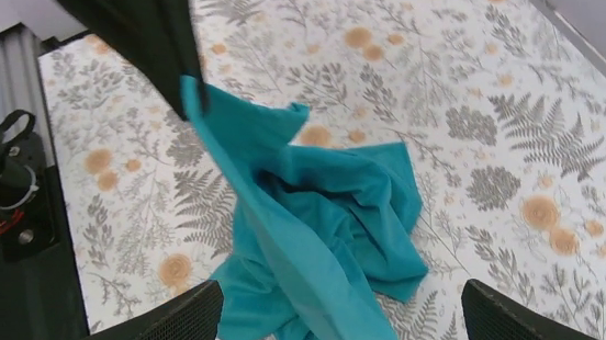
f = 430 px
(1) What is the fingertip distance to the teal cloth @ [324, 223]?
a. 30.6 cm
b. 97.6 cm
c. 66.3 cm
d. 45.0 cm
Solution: a.
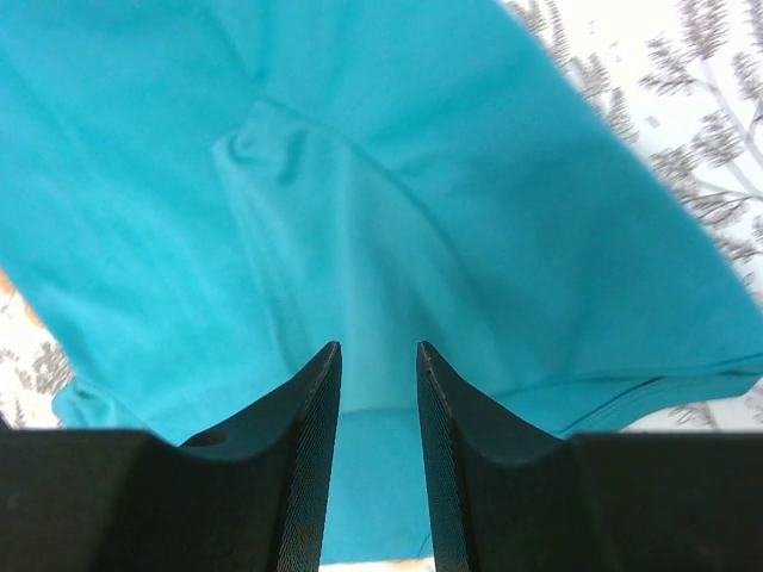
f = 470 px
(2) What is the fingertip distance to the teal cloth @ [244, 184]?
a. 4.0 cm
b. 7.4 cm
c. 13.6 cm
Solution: c.
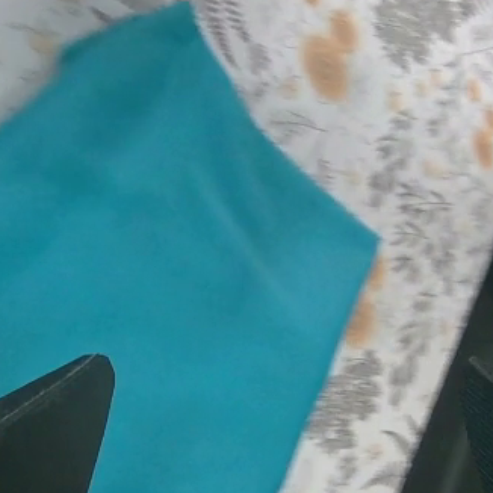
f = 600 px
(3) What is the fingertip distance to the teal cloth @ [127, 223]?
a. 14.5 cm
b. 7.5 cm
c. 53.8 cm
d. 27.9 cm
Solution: a.
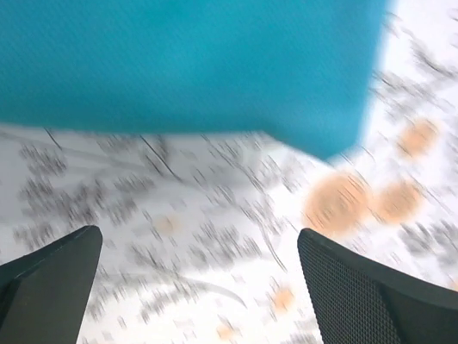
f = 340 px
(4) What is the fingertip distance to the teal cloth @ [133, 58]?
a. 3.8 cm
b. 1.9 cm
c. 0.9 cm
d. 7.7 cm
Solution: d.
